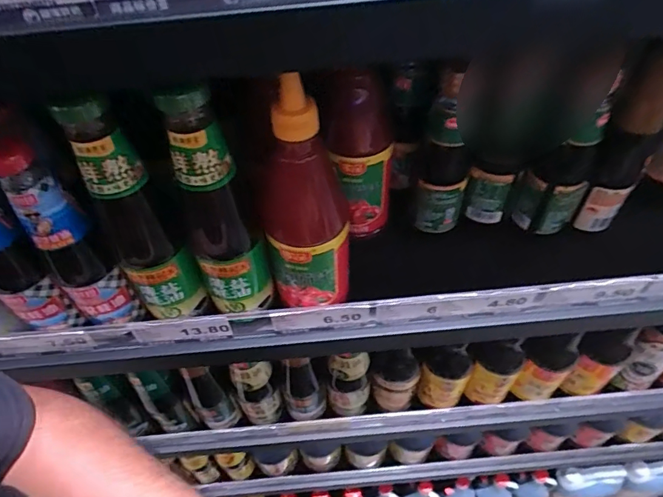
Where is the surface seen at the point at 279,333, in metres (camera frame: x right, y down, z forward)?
(-0.050, 0.082, 0.425)

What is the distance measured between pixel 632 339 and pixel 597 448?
448 millimetres

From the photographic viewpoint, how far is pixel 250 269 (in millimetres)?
362

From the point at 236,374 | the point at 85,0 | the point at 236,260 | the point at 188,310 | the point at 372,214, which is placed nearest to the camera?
the point at 85,0

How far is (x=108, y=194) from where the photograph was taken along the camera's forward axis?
0.961ft

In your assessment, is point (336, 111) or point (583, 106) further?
point (336, 111)

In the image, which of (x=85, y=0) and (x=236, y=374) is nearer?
(x=85, y=0)

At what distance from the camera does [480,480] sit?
41.41 inches

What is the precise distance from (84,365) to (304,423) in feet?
1.086

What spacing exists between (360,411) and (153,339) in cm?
33.6

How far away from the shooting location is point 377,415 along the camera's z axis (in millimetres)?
642

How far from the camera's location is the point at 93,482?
0.312 metres

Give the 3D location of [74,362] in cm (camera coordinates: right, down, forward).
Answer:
(-24.8, 11.0, 41.4)

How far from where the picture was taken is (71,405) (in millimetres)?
345

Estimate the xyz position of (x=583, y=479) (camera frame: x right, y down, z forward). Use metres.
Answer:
(0.569, 0.524, 1.026)

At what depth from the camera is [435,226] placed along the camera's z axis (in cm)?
47.0

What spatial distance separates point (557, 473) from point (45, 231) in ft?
3.738

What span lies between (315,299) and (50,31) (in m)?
0.279

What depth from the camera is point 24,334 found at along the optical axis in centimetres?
38.8

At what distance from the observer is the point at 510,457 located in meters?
0.883

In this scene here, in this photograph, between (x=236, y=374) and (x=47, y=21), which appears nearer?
(x=47, y=21)

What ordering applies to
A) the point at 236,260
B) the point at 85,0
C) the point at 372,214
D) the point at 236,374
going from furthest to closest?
1. the point at 236,374
2. the point at 372,214
3. the point at 236,260
4. the point at 85,0

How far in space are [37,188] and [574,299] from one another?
0.457m
